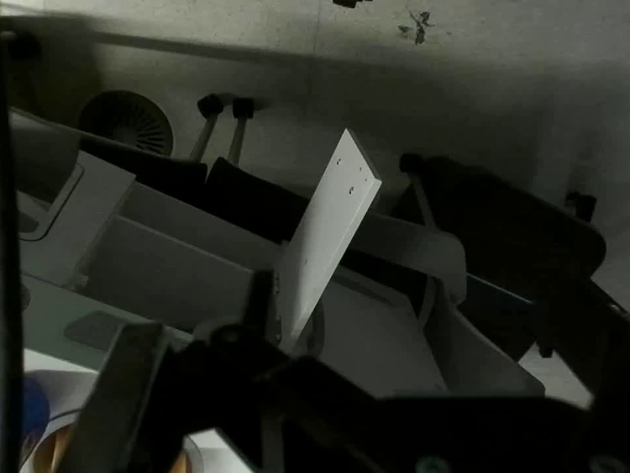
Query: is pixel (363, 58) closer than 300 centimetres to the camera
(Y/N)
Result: Y
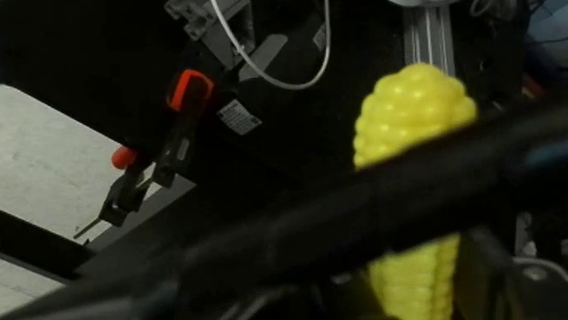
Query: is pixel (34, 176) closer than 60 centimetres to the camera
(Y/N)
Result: N
